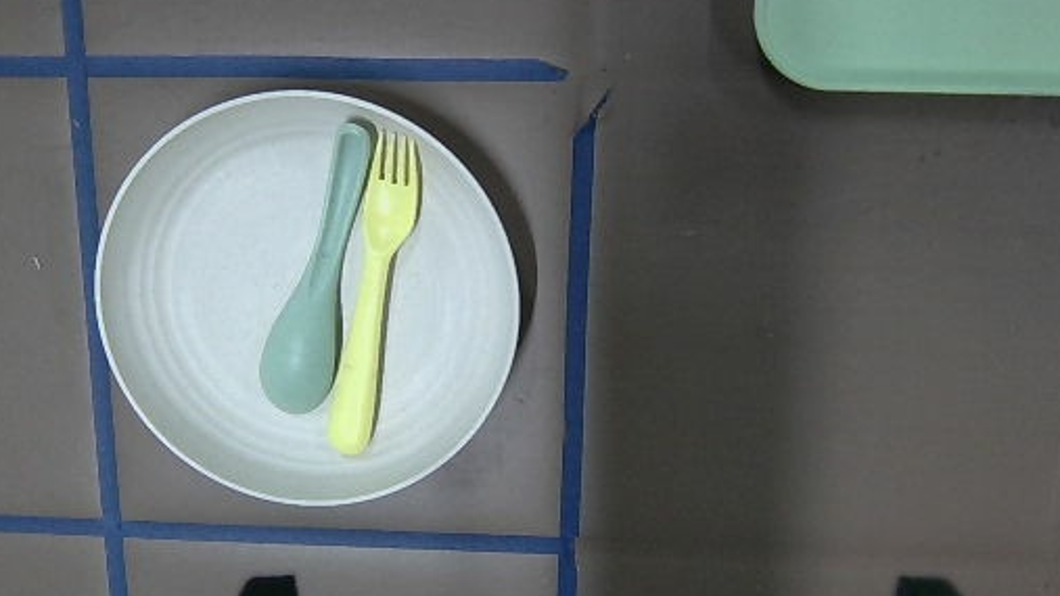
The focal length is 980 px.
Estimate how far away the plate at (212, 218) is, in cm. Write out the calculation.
Actual span ≈ 20.4 cm
Edge pixels: (155, 145), (458, 449)
Apparent span = √((458 − 155)² + (449 − 145)²) = 429 px
Distance = focal length × actual span ÷ apparent span = 980 × 20.4 ÷ 429 = 46.6 cm
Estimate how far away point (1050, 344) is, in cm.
47.1
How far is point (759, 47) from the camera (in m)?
0.447
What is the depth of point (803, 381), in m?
0.484
